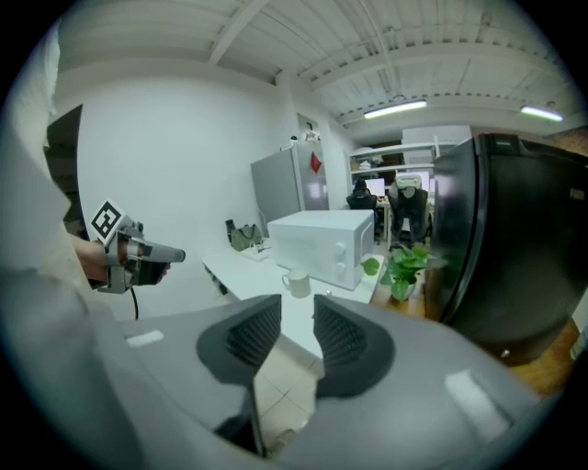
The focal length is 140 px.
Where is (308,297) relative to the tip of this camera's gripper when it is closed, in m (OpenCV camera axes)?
(0.056, 0.206, 0.395)

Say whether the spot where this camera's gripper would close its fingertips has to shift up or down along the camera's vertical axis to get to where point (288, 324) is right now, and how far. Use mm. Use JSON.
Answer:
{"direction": "down", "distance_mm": 250}

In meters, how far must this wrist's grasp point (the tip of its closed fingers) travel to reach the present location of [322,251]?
0.43

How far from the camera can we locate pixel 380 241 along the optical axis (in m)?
2.48

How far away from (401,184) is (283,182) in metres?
1.34

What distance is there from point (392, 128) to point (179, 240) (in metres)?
4.64

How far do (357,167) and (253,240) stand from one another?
3.14 m

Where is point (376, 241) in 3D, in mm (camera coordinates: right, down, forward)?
(1602, 218, 2519)

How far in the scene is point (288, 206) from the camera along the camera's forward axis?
1.14 m

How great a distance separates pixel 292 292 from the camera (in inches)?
20.21

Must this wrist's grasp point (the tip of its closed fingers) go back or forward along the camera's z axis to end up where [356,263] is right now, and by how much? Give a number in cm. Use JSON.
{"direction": "forward", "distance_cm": 35.6}

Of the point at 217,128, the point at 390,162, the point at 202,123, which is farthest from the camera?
the point at 390,162

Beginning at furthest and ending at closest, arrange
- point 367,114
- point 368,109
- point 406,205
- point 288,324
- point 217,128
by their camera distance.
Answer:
point 368,109, point 367,114, point 406,205, point 217,128, point 288,324

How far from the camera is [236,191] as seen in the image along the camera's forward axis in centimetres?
123.0

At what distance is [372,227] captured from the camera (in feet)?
1.95

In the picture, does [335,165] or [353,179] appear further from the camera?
[353,179]

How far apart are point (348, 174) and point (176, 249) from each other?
3.54m

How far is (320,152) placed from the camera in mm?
1233

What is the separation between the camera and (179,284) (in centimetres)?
90.6

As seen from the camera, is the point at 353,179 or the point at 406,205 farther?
the point at 353,179

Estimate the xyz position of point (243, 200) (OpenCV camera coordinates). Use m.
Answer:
(-0.511, -0.296, 1.283)

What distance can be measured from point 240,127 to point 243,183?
599 mm

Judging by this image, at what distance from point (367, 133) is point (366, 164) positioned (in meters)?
1.15

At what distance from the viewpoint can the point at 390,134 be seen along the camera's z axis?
298.6 centimetres

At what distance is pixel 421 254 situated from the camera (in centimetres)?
36.0

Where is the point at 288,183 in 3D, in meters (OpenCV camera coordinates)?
(-0.052, -0.379, 1.060)

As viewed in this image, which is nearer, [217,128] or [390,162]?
[217,128]
